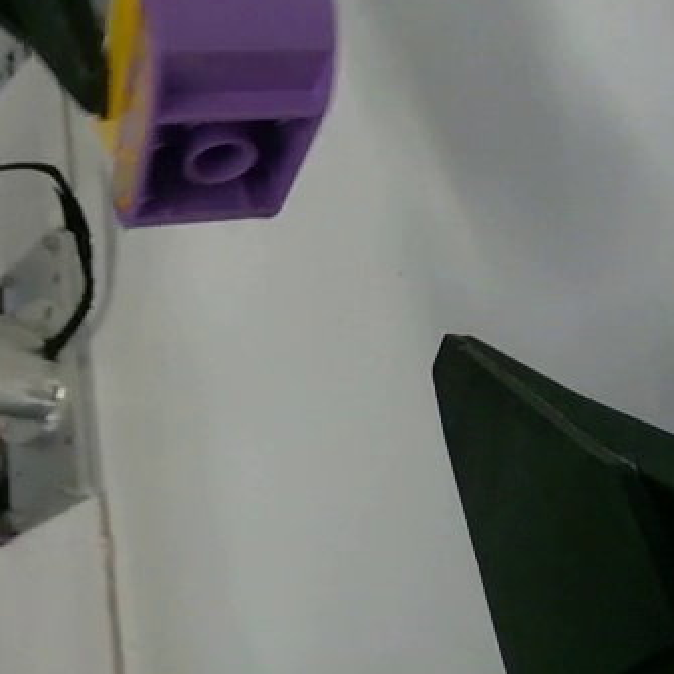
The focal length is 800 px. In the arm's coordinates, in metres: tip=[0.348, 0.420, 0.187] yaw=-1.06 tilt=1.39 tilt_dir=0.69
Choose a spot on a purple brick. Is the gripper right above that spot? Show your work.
Purple brick: at (220, 89)
Going straight down, the gripper lands at: (597, 476)
Gap right in the image ≈ 0.028 m, ignoring height (the point only appears left of the landing spot because of the viewpoint)
Gap up in the image ≈ 0.032 m
Image right, in the arm's axes = (cos(yaw), sin(yaw)) = (cos(-1.06), sin(-1.06)) = (0.489, -0.872)
Image up, in the arm's axes = (-sin(yaw), cos(yaw)) = (0.872, 0.489)
Move = gap right × image right + gap up × image up = 0.028 × (0.489, -0.872) + 0.032 × (0.872, 0.489) = (0.042, -0.009) m
Target = tip + move = (0.348, 0.420) + (0.042, -0.009) = (0.390, 0.411) m
Distance to move = √(0.042² + (-0.009)²) = 0.043 m
Lined up (within 0.02 m)? 0.043 ≥ 0.02, so no
